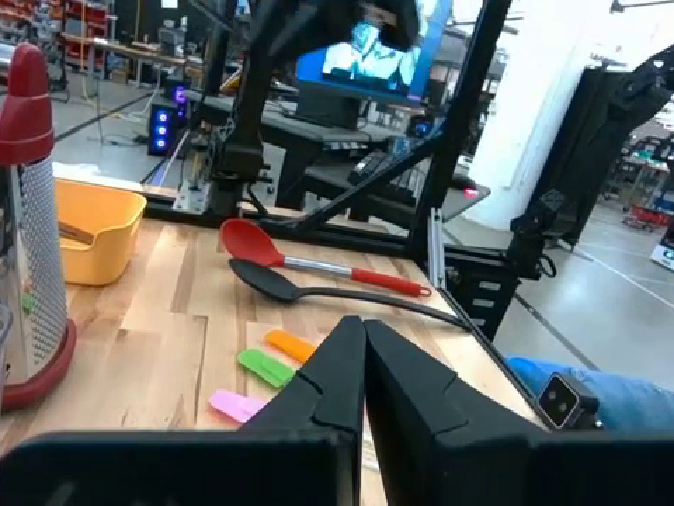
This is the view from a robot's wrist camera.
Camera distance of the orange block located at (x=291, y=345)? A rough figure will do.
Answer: About 0.41 meters.
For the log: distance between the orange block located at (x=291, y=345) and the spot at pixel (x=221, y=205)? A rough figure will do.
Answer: About 0.28 meters.
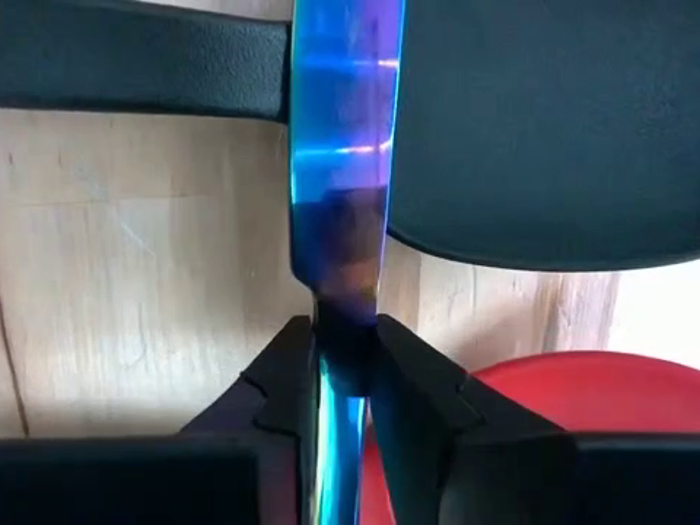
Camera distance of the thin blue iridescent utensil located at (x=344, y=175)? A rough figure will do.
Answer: About 0.08 meters.
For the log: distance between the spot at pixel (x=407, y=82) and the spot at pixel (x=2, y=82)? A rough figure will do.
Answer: About 0.07 meters.
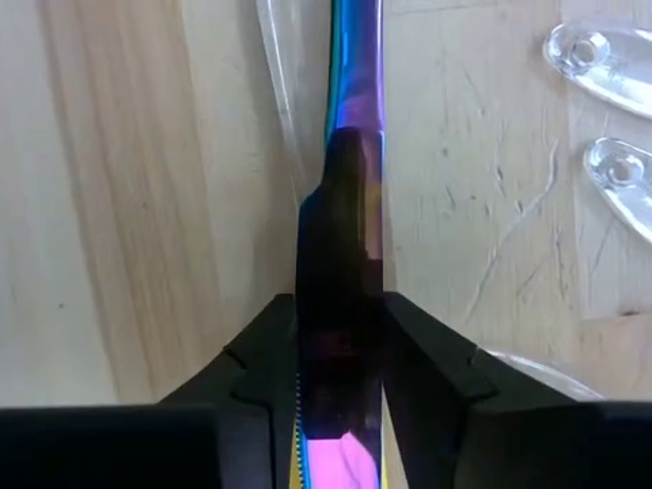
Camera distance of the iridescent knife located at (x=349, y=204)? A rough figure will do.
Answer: About 0.09 meters.
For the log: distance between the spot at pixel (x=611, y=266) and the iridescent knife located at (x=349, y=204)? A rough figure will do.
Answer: About 0.06 meters.
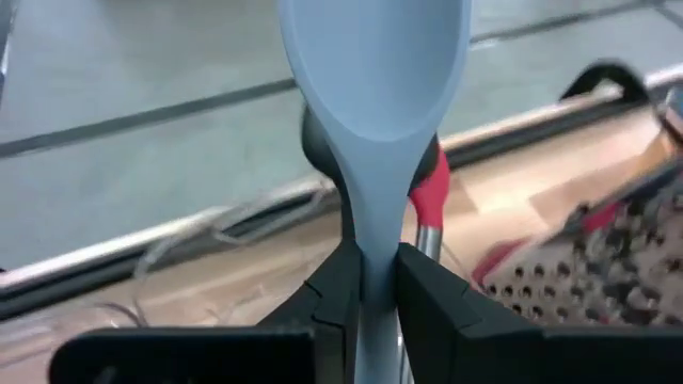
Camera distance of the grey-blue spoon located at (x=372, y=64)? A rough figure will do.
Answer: About 0.09 meters.
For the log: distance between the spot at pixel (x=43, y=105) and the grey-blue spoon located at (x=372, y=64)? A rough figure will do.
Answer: About 2.03 meters.
